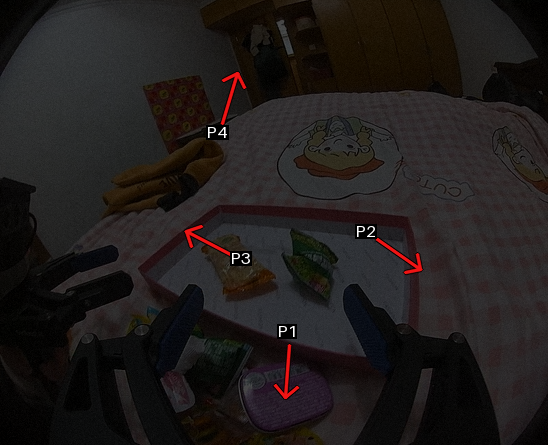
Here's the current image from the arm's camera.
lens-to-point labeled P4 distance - 264.1 centimeters
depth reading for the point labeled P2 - 17.8 centimeters
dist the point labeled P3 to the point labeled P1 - 25.1 centimeters
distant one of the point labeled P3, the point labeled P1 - the point labeled P3
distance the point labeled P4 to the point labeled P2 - 360.4 centimeters
